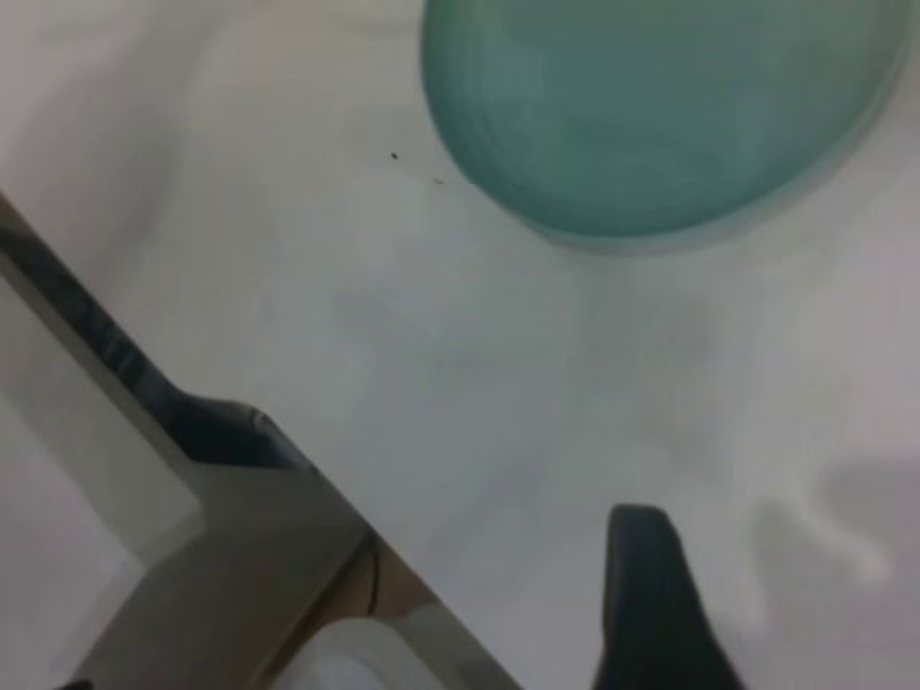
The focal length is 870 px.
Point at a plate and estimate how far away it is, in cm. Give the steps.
Location: (661, 117)
Edge pixels: (436, 125), (868, 125)
Size in pixels = 868 - 436 = 432 px
Physical size ~ 17.2 cm
Depth = focal length * physical size / size in pixels = 870 * 17.2 / 432 = 34.6 cm
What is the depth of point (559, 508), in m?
0.357
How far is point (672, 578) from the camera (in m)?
0.102
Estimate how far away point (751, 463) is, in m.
0.331
